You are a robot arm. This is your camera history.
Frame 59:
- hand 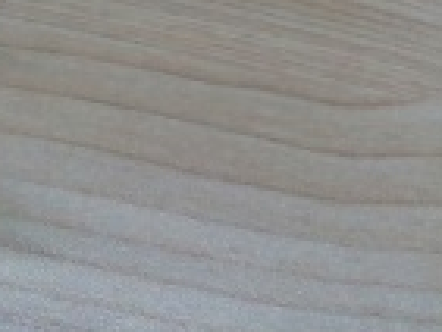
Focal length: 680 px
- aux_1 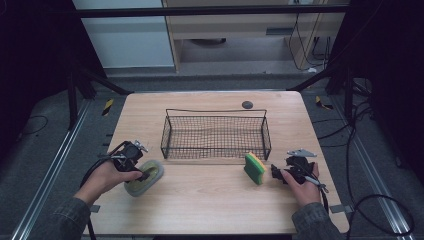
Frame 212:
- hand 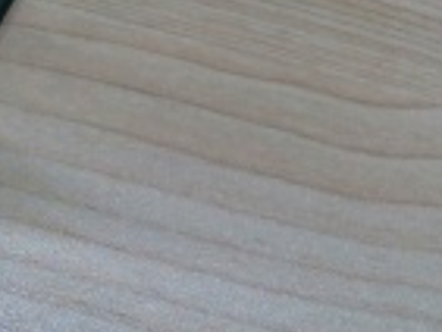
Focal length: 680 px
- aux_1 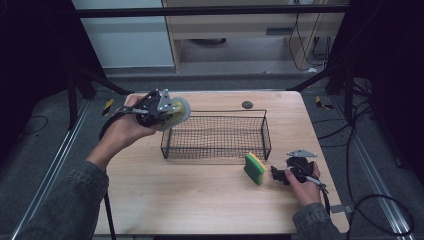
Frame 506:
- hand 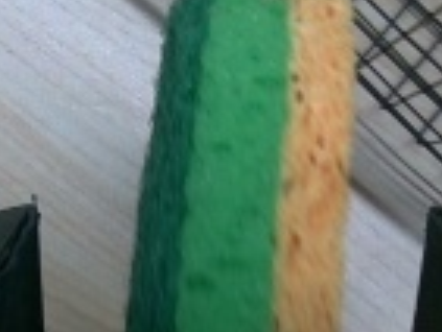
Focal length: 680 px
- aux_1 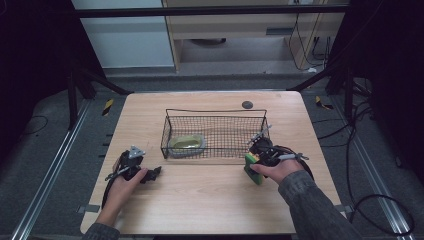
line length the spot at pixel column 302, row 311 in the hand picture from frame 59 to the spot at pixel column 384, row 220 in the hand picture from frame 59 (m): 0.020
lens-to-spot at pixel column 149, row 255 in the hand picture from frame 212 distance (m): 0.104
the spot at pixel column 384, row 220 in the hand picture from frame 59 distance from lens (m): 0.109
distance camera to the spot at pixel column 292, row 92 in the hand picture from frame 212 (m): 0.121
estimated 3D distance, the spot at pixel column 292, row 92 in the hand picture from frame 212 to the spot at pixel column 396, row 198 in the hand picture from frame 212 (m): 0.026
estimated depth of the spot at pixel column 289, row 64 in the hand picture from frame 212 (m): 0.124
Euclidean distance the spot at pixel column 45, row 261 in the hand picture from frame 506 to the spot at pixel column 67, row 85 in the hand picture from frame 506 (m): 0.048
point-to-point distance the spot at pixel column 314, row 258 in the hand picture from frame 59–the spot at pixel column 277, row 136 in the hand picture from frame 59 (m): 0.022
